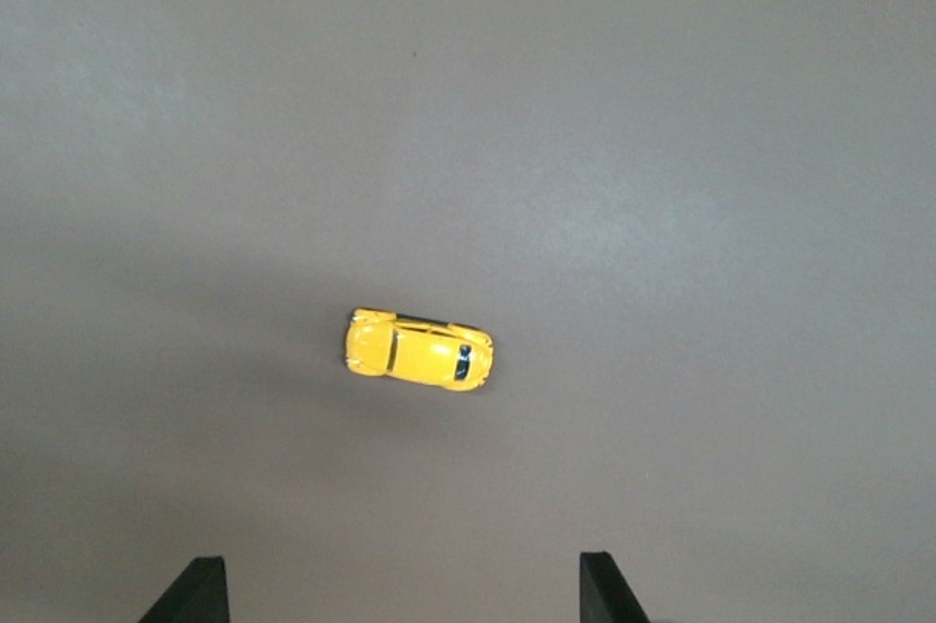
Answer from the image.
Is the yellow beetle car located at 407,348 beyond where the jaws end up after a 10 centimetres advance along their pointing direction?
Yep.
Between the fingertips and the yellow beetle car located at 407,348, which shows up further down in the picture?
The fingertips.
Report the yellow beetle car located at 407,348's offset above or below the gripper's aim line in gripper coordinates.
2.8 centimetres up.
